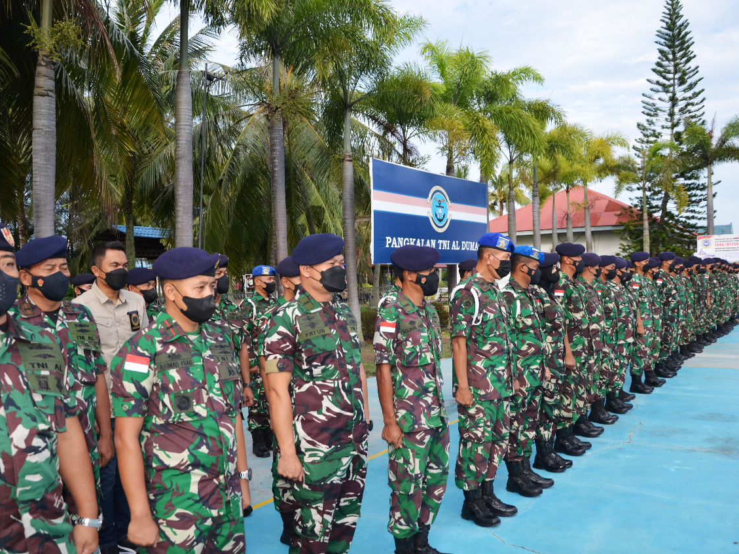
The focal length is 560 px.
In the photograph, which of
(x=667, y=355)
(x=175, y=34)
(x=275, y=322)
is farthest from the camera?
(x=175, y=34)

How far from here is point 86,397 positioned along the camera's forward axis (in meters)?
2.78

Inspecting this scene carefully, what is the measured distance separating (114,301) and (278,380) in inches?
67.1

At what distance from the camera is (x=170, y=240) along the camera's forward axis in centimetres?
1519

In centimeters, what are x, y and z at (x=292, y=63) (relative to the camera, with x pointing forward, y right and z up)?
(1025, -142, 395)

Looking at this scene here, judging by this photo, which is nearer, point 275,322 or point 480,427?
point 275,322

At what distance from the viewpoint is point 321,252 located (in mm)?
2798

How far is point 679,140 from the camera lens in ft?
98.7

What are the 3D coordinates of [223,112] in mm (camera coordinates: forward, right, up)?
(15410, -4075, 4583)

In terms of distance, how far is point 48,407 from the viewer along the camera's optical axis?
181cm

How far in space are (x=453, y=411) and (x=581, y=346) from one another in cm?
191

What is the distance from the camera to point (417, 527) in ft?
10.5

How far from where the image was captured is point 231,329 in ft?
14.6

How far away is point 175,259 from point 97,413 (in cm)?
118

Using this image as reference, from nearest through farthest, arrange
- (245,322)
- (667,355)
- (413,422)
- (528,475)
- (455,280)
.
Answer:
1. (413,422)
2. (528,475)
3. (245,322)
4. (667,355)
5. (455,280)

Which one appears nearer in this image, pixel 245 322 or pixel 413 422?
pixel 413 422

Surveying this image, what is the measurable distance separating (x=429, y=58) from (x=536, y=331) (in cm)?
1109

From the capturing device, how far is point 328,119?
11.8m

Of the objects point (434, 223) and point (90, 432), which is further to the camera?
point (434, 223)

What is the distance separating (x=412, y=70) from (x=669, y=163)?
2002 cm

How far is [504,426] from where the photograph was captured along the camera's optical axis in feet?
12.8

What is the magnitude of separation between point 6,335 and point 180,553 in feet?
3.23

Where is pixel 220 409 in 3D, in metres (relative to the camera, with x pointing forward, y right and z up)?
(2.20, -0.59, -0.53)
